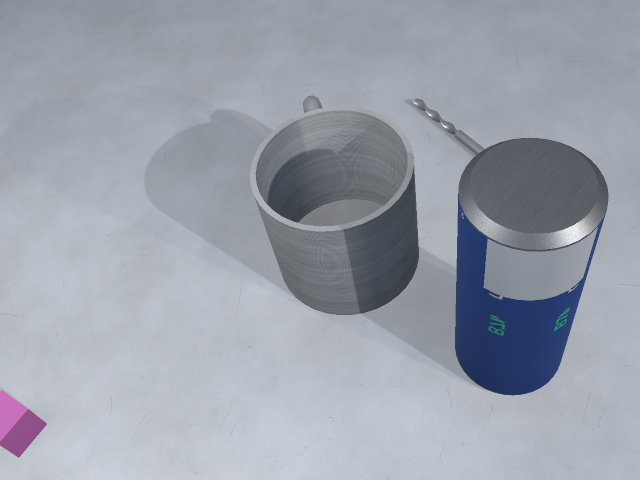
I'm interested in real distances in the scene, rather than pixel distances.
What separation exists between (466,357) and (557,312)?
0.068 metres

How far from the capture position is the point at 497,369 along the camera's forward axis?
32.2 centimetres

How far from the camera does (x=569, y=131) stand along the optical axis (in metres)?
0.440

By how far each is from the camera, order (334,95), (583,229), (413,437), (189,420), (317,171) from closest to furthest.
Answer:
(583,229) → (413,437) → (189,420) → (317,171) → (334,95)

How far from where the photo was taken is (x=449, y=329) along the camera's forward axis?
37.2 centimetres

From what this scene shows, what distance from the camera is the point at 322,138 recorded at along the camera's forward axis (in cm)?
38.5

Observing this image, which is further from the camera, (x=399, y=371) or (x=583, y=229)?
(x=399, y=371)

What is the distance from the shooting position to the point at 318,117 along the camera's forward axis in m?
0.372

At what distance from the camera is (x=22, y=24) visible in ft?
1.964

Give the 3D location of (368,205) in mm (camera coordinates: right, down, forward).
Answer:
(29, -21, 424)

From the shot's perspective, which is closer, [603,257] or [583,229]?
[583,229]

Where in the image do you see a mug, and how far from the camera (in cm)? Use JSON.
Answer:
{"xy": [339, 188], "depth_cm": 42.0}

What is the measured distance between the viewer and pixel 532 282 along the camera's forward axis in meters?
0.258

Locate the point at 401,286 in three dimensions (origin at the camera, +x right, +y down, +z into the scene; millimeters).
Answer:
(45, 26, 385)

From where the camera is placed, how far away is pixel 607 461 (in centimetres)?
32.1

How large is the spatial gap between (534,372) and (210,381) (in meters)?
0.167

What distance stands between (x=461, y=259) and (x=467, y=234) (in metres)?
0.023

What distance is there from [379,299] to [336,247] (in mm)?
60
